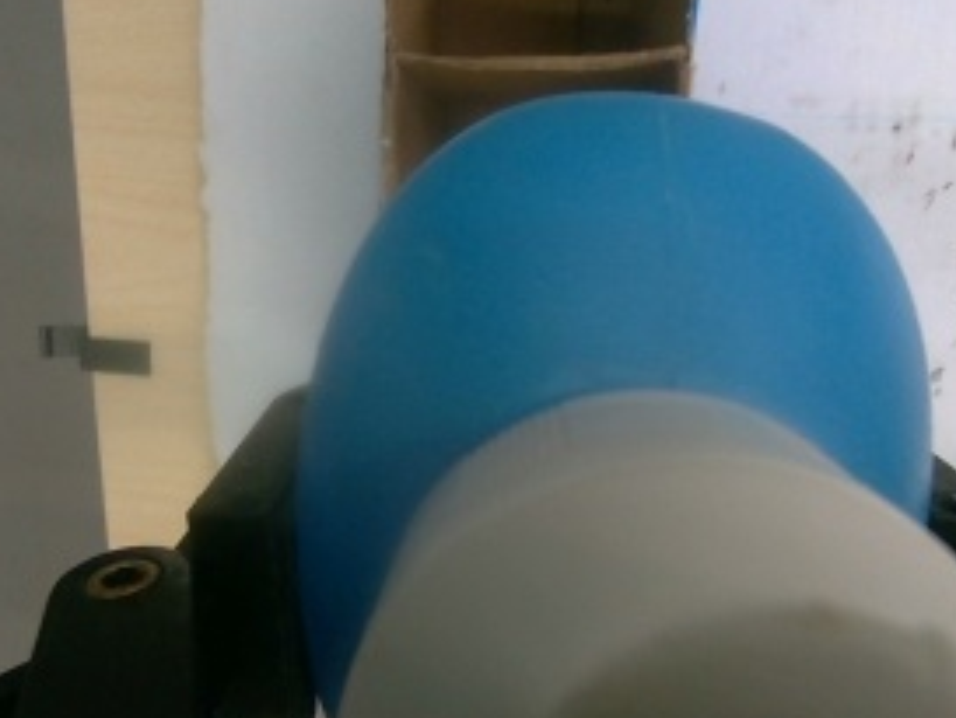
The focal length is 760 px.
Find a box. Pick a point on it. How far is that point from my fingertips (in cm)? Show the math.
Where the fingertips would meet: pixel (552, 422), depth: about 11.2 cm
Box: pixel (513, 29), depth: about 38.7 cm
Forward = object depth - fingertip depth = 38.7 - 11.2 = 27.5 cm
Right of the fingertips: about 0.6 cm
Down from the fingertips: about -18.5 cm
Straight-line distance = sqrt(forward^2 + right^2 + down^2) = sqrt(27.5^2 + 0.6^2 + (-18.5)^2) = 33.1 cm
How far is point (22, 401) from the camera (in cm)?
106.7
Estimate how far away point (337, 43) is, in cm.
39.9
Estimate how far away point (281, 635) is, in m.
0.089
